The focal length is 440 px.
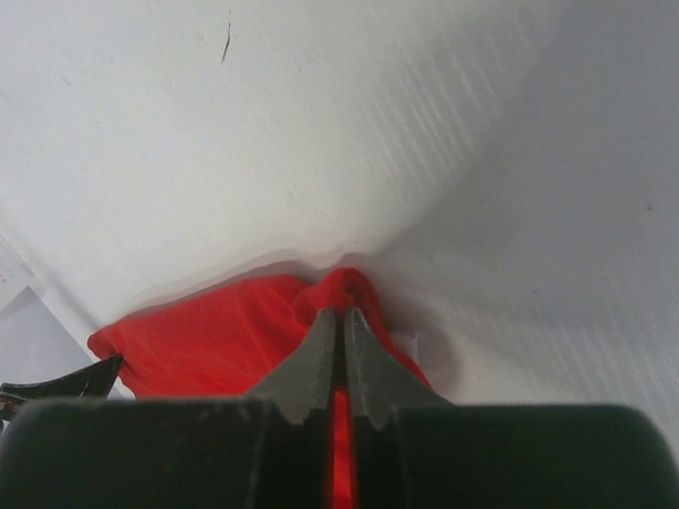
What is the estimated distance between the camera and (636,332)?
107 millimetres

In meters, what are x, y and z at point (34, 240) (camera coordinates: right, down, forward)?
(-0.351, -0.015, 0.509)

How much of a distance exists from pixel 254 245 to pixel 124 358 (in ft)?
1.370

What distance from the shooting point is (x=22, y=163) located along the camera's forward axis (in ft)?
1.178

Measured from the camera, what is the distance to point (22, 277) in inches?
25.19

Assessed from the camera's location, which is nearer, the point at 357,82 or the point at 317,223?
the point at 357,82

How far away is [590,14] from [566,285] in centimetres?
6.2

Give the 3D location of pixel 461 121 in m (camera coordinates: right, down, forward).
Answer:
(0.029, -0.031, 0.105)

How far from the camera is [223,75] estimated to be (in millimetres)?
148

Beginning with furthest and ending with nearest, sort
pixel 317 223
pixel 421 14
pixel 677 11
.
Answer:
pixel 317 223 → pixel 421 14 → pixel 677 11

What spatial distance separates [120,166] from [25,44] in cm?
7.4

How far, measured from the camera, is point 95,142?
0.800 ft

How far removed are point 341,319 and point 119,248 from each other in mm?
239

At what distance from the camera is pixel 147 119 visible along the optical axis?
0.195 metres

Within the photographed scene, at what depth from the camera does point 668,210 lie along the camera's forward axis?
0.088m

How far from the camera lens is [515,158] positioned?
0.102 meters

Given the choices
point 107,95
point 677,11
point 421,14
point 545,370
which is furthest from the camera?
point 107,95

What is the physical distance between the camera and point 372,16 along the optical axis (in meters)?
0.105

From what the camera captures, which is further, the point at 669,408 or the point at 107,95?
the point at 107,95

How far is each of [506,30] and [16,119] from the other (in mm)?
340

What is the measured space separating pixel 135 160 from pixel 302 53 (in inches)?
5.44

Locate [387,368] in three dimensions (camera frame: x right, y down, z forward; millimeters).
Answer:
(10, 24, 92)

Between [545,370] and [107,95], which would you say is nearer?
[545,370]
